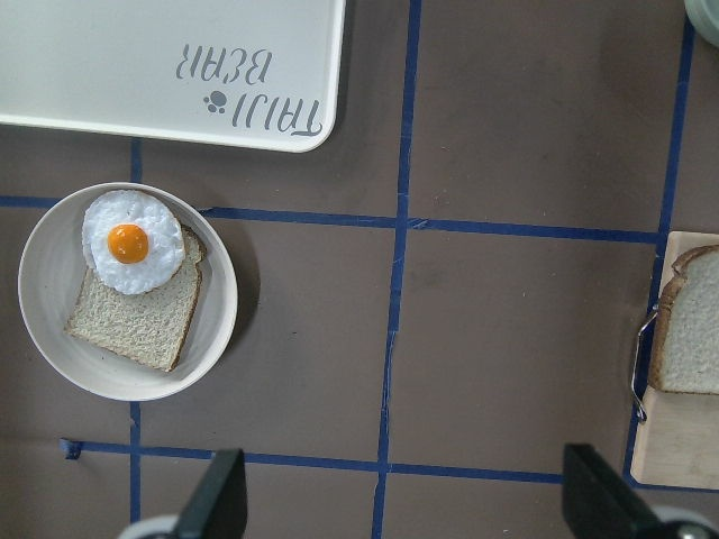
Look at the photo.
Q: Which side edge of the frame is the plate near (51, 274) closest to: right or left?
A) left
B) right
A: A) left
Q: Suppose the robot wants the plate near (51, 274) dead centre in its view. Should it rotate the camera left or right?
A) left
B) right
A: A) left
